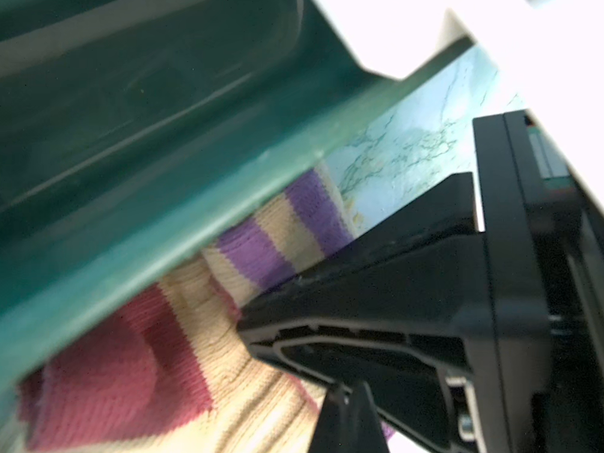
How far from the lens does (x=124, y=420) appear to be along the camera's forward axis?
0.12 meters

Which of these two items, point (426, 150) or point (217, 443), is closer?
point (217, 443)

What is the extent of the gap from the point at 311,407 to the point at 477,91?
0.513 ft

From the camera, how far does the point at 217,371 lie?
14.0 centimetres

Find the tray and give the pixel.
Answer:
(118, 262)

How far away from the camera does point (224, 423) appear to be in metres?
0.14

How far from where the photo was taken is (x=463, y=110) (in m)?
0.19

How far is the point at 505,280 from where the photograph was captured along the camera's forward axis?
0.231 ft

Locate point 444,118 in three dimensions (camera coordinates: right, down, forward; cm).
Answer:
(6.9, -4.9, 18.4)

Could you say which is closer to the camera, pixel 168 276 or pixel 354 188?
pixel 168 276

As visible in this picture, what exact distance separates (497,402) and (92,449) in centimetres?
10.7

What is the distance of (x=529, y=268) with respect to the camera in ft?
0.23

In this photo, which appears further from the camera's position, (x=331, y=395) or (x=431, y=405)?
(x=431, y=405)

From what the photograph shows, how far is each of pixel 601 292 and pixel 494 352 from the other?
2.1 cm

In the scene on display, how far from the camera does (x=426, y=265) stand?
84mm

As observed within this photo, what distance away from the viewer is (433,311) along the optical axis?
76 millimetres

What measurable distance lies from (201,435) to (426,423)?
0.07 m

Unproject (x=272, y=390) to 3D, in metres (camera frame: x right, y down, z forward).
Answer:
(-0.009, 0.051, 0.146)
